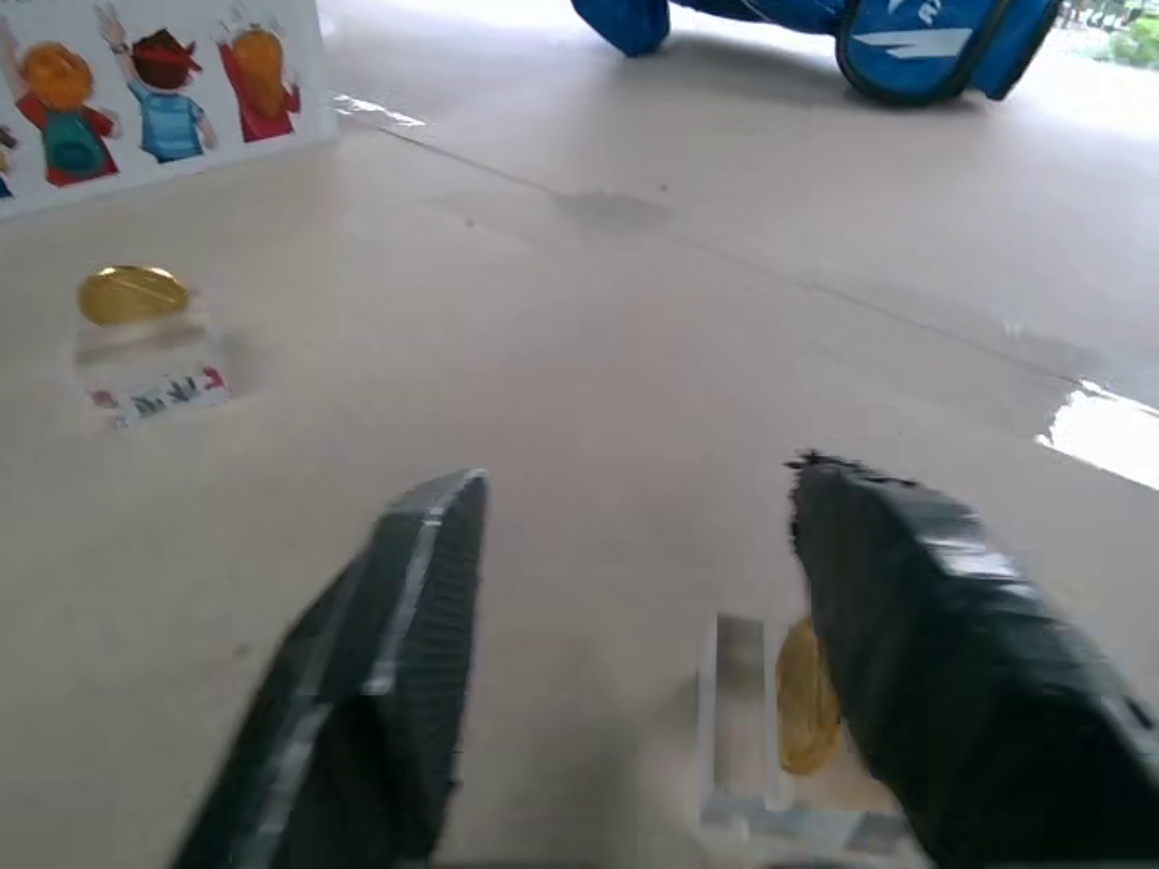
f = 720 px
**Edge to edge, how wide is the gold coin seen at [122, 294], in cm? Just the number.**
1.3

**What's the distance from my viewpoint to the gold coin seen at [122, 294], in cm? Just the number.**
17.3

